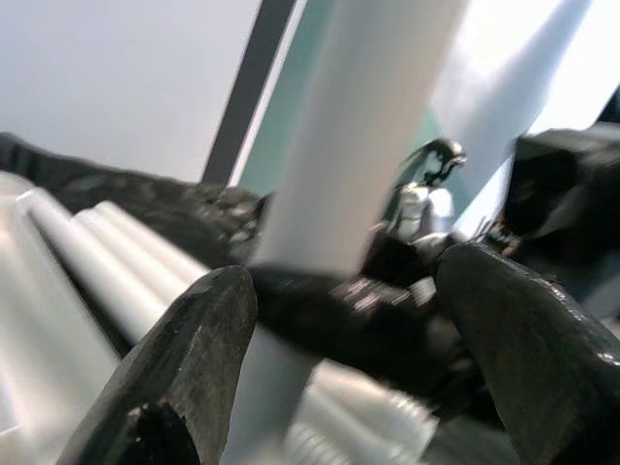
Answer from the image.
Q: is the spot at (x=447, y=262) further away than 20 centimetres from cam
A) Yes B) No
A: B)
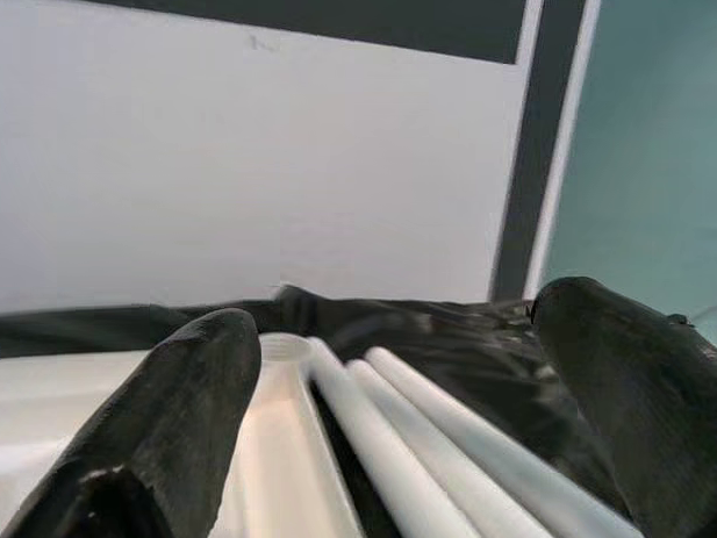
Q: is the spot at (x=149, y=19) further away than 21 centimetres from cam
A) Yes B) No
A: A)
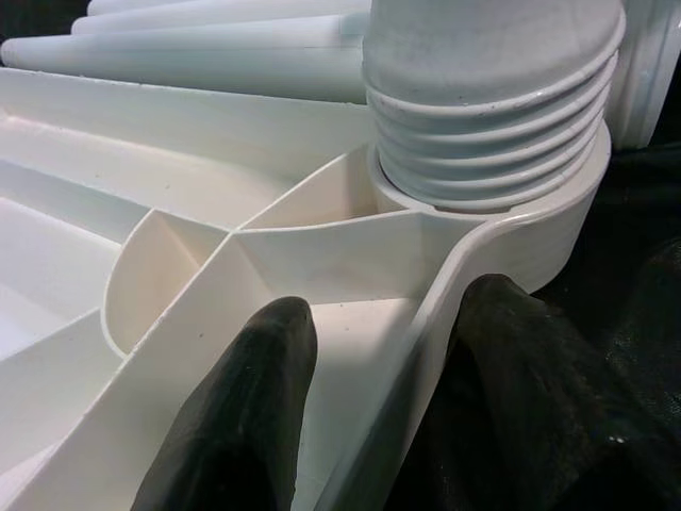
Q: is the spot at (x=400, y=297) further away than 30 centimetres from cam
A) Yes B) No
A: B)
